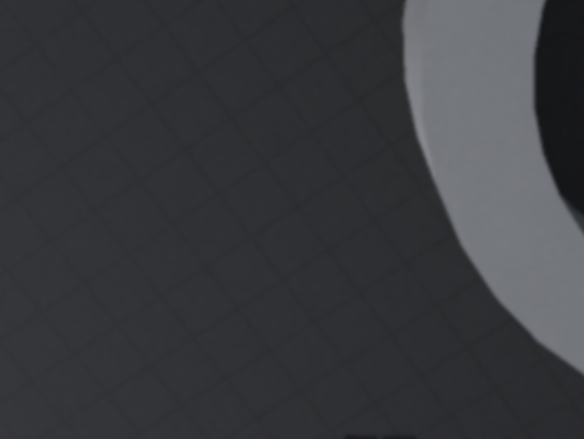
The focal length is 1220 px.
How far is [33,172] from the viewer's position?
189 millimetres

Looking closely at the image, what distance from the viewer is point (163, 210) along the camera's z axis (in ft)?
0.629

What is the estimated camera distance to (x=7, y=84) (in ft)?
0.605

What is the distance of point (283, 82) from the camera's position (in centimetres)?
18.5

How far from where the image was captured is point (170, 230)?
0.193m

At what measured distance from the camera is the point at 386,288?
0.645 feet

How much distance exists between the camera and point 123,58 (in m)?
0.183

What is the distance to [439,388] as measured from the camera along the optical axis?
0.665ft

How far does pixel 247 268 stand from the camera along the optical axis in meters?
0.195
